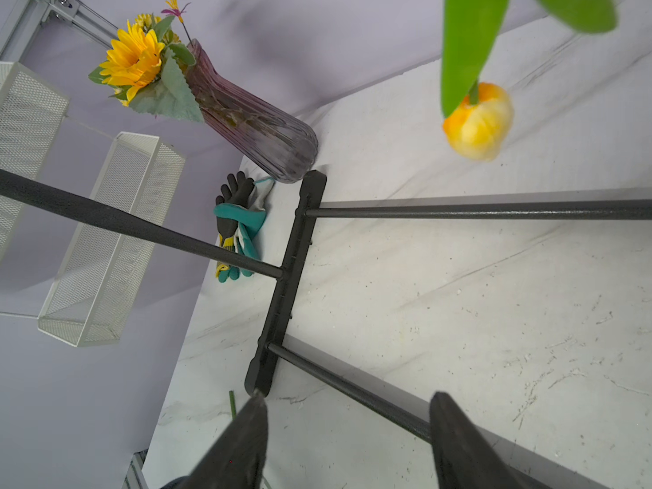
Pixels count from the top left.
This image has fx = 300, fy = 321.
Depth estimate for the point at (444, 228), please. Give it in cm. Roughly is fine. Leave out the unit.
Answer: 30
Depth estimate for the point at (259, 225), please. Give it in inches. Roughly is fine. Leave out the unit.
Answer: 22
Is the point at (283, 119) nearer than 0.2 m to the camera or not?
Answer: Nope
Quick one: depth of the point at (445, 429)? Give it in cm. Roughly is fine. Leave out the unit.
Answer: 8
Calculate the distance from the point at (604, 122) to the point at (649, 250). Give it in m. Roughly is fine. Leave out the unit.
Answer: 0.10
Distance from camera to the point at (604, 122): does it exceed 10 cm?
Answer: Yep
